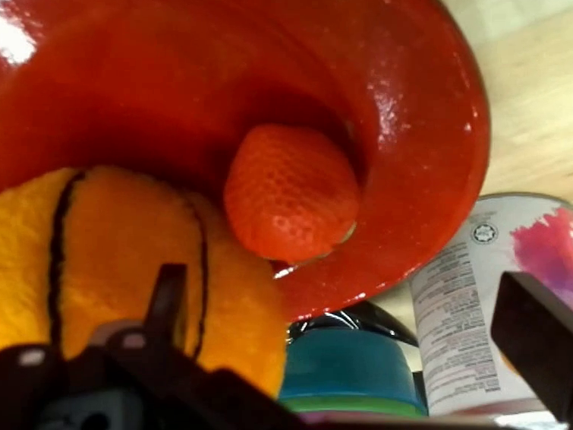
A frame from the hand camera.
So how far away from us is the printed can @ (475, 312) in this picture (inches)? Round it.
Close to 8in.
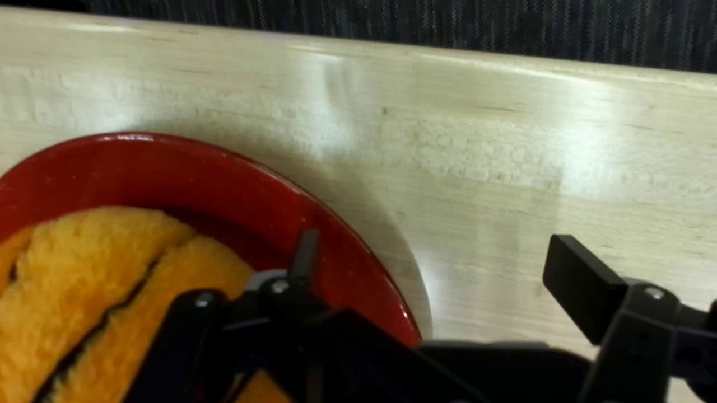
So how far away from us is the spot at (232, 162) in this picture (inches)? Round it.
Close to 7in.
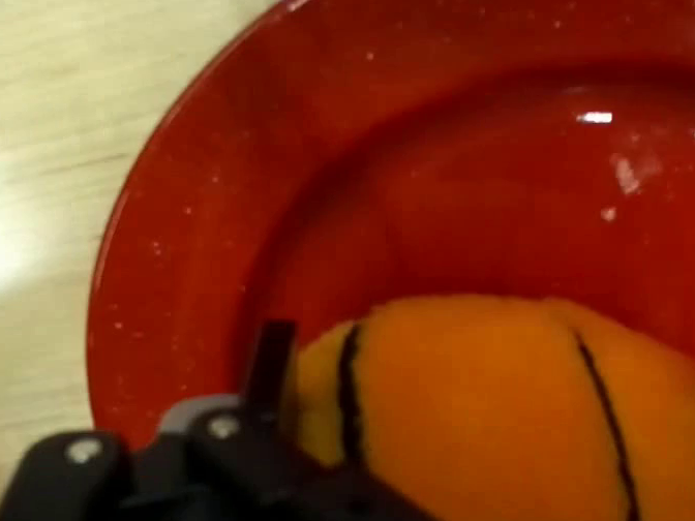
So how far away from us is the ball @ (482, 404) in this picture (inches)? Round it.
Close to 6in.
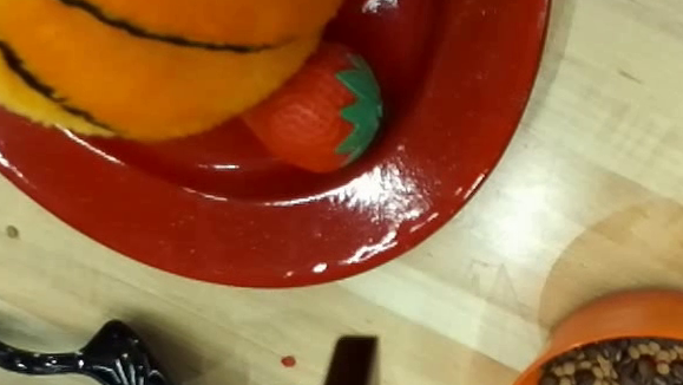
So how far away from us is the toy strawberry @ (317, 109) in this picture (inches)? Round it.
Close to 11in.
